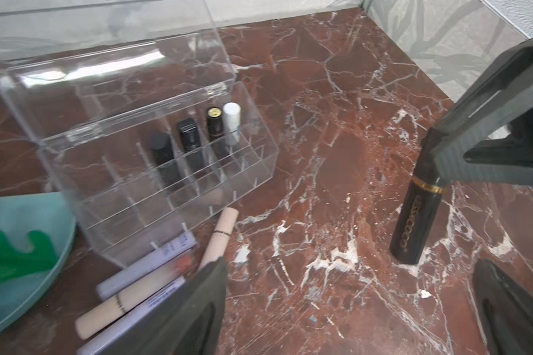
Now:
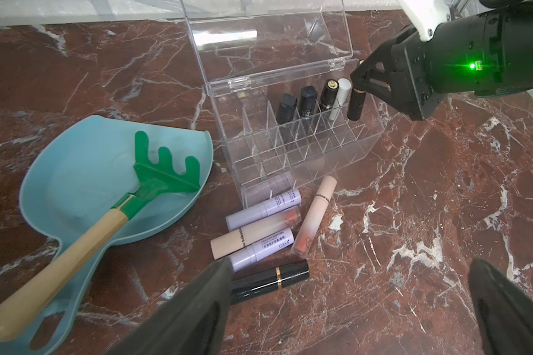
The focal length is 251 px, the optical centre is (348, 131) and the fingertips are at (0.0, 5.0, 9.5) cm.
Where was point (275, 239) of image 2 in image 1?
[163, 294]
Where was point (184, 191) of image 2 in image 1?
[38, 269]
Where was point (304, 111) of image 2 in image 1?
[186, 145]
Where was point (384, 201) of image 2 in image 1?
[295, 218]
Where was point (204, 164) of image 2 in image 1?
[60, 233]
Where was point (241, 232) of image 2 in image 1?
[118, 298]
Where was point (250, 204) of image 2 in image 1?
[130, 263]
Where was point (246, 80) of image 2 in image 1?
[93, 129]
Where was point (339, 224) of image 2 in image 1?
[246, 255]
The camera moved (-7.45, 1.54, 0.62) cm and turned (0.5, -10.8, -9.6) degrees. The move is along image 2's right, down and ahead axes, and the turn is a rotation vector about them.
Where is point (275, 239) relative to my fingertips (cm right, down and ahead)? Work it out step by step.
Match in image 1: (163, 294)
Lens distortion: small
Corrected for the turn = (163, 294) rotated by (-0.5, 10.8, 9.6) degrees = (206, 252)
Parallax in x = 206 - 275 = -69 px
Pixels from centre = 206 - 348 = -142 px
Depth = (focal length · move right - pixels from centre · move ahead) / parallax = (251 · (-7.45) - (-142) · 0.62) / (-69) = (-1869.95 - (-88.04)) / (-69) = -1781.91 / (-69) = 25.8 cm
Right of the camera ≈ -7.5 cm
Down from the camera ≈ 10.4 cm
From the fingertips = (right, down, depth) - fingertips = (-7.5, 10.4, 25.8) - (0.0, 5.0, 9.5) = (-7.5, 5.4, 16.3) cm
Between the fingers? no
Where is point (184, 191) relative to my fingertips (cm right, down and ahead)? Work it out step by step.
Match in image 1: (38, 269)
Lens distortion: small
Corrected for the turn = (38, 269) rotated by (-0.5, 10.8, 9.6) degrees = (121, 206)
Parallax in x = 121 - 184 = -63 px
Pixels from centre = 121 - 348 = -227 px
Depth = (focal length · move right - pixels from centre · move ahead) / parallax = (251 · (-7.45) - (-227) · 0.62) / (-63) = (-1869.95 - (-140.74)) / (-63) = -1729.21 / (-63) = 27.4 cm
Right of the camera ≈ -17.9 cm
Down from the camera ≈ 6.1 cm
From the fingertips = (right, down, depth) - fingertips = (-17.9, 6.1, 27.4) - (0.0, 5.0, 9.5) = (-17.9, 1.1, 17.9) cm
Between the fingers? no
